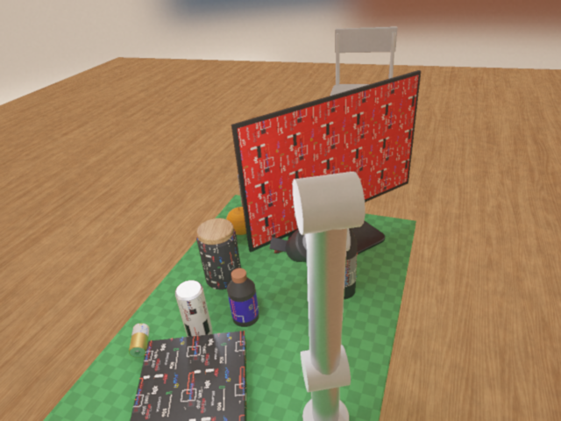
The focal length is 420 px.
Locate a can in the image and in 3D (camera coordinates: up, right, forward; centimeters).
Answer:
(194, 309), at (-18.9, -16.6, 81.3)

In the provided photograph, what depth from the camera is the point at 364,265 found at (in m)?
1.039

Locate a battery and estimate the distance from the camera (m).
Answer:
[138,340], 0.850 m

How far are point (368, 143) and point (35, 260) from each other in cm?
214.1

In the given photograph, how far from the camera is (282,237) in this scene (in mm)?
1014

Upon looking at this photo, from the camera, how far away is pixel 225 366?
2.574 feet

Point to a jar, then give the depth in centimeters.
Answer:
(218, 252), 93.2 centimeters

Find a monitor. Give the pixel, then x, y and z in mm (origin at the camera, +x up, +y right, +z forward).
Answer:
(325, 146), at (144, 102, 958)

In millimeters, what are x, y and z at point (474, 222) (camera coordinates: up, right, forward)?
(-67, 1099, 2395)

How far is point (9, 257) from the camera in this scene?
7.952 feet

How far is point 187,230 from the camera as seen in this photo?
2.526 metres

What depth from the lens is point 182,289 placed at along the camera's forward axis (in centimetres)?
81.7

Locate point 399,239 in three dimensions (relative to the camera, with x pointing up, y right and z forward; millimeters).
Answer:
(-77, 312, 1111)

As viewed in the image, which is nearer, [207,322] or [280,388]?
[280,388]

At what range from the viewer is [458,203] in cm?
255.8

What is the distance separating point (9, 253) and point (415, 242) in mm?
2309

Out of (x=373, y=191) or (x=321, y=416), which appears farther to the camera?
(x=373, y=191)

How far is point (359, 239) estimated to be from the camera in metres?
1.107

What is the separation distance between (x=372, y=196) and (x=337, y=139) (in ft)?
0.754

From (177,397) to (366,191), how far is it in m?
0.663
